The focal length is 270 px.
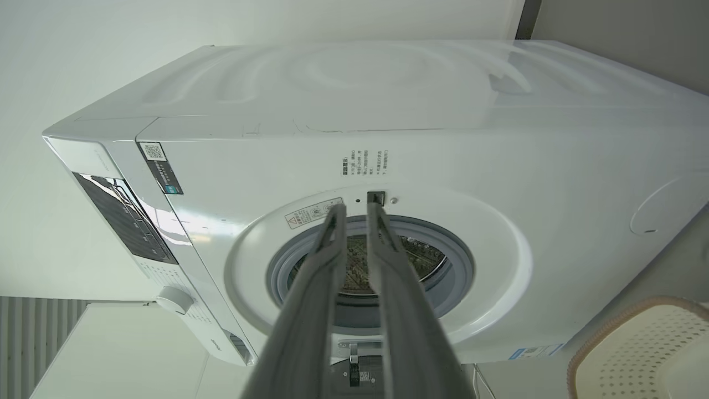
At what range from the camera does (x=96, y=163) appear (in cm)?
28.4

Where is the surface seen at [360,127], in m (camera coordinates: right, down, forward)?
(0.009, -0.068, 0.270)

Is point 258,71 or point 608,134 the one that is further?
point 258,71

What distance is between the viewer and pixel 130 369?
1.125 meters

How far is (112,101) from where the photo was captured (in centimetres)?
33.1

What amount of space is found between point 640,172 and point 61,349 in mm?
2037

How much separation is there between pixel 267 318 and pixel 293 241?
23.1 cm

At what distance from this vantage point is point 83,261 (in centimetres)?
116.3

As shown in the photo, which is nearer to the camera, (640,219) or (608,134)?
(608,134)

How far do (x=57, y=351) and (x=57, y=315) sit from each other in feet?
0.627

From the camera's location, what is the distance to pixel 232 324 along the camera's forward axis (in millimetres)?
507

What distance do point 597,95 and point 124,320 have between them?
1873mm

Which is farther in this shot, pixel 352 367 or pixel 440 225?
pixel 352 367

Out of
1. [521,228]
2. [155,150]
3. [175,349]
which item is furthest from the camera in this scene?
[175,349]

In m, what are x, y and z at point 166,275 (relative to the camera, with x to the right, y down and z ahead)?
(-0.288, 0.124, 0.417)

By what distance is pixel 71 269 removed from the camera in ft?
3.897

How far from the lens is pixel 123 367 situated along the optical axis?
1.134 m

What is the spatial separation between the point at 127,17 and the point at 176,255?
2.259 feet

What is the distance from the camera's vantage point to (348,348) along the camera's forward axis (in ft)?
1.975

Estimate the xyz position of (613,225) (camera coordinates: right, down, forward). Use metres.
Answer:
(0.353, 0.041, 0.355)

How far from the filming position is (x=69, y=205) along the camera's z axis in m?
0.972

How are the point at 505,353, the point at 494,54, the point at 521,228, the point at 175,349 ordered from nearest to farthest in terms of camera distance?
the point at 521,228
the point at 494,54
the point at 505,353
the point at 175,349

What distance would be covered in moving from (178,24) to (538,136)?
0.847 metres
